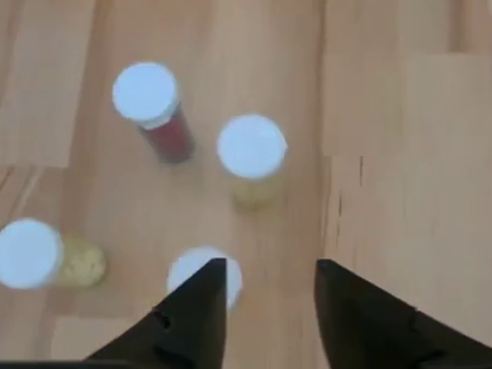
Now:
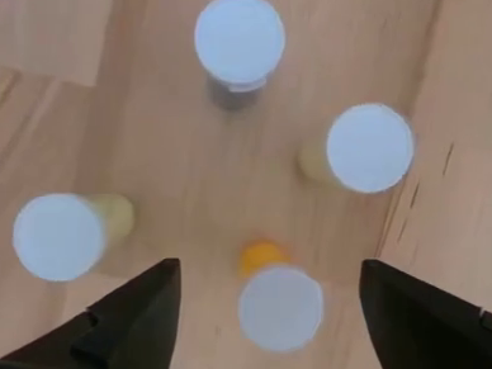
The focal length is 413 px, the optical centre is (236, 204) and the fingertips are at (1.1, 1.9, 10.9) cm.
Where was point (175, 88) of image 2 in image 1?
[128, 157]
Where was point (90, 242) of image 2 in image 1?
[52, 253]
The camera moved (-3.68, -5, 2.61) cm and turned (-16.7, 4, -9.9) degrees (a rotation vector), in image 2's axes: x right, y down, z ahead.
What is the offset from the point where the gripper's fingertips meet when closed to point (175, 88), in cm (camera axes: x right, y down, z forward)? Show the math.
In image 1: (128, 157)
Lens distortion: small
Corrected for the turn = (128, 157) rotated by (16.7, -4, 9.9) degrees = (107, 2)
Disparity in y = 2 − 88 = -86 px
Pixels from centre = 2 − 204 = -202 px
Depth = (focal length × move down − pixels from centre × move ahead) / disparity = (413 × (-5) − (-202) × 2.61) / (-86) = (-2065 − (-527.22)) / (-86) = -1537.78 / (-86) = 17.9 cm
Right of the camera = (x − centre x) × depth / focal length = (175 − 236) × 17.9 / 413 = -2.6 cm
Down from the camera = (y − centre y) × depth / focal length = (88 − 204) × 17.9 / 413 = -5.0 cm
Offset = (right, down, depth) − fingertips = (-2.6, -5.0, 17.9) − (1.1, 1.9, 10.9) = (-3.7, -6.9, 7.0) cm
Between the fingers? no
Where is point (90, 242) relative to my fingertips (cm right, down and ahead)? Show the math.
In image 1: (52, 253)
Lens distortion: small
Corrected for the turn = (52, 253) rotated by (16.7, -4, 9.9) degrees = (17, 95)
Disparity in y = 95 − 242 = -147 px
Pixels from centre = 95 − 204 = -109 px
Depth = (focal length × move down − pixels from centre × move ahead) / disparity = (413 × (-5) − (-109) × 2.61) / (-147) = (-2065 − (-284.49)) / (-147) = -1780.51 / (-147) = 12.1 cm
Right of the camera = (x − centre x) × depth / focal length = (90 − 236) × 12.1 / 413 = -4.3 cm
Down from the camera = (y − centre y) × depth / focal length = (242 − 204) × 12.1 / 413 = 1.1 cm
Offset = (right, down, depth) − fingertips = (-4.3, 1.1, 12.1) − (1.1, 1.9, 10.9) = (-5.4, -0.8, 1.2) cm
Between the fingers? no
